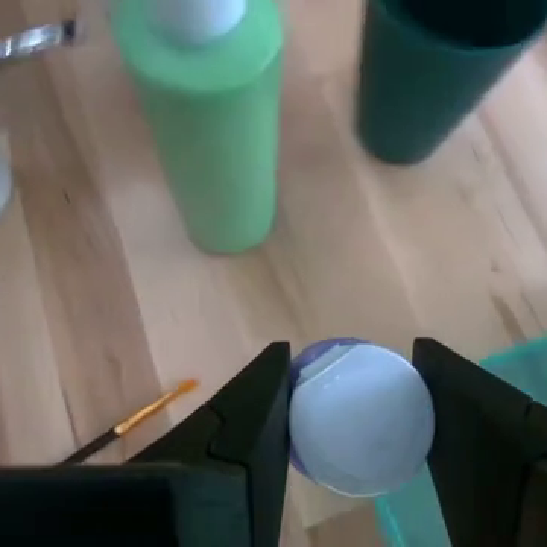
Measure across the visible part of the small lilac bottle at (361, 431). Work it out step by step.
Real size ≈ 2.8 cm
Opposite edges: (361, 341), (361, 496)
Size in pixels = 496 − 341 = 155 px
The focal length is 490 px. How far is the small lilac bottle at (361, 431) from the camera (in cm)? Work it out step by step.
Depth = focal length × real size ÷ size in pixels = 490 × 2.8 ÷ 155 = 8.9 cm
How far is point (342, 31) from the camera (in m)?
0.314
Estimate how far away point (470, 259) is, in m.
0.274
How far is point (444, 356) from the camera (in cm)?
9.4
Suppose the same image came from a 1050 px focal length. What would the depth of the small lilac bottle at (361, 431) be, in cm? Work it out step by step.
Depth = focal length × real size ÷ size in pixels = 1050 × 2.8 ÷ 155 = 19.0 cm
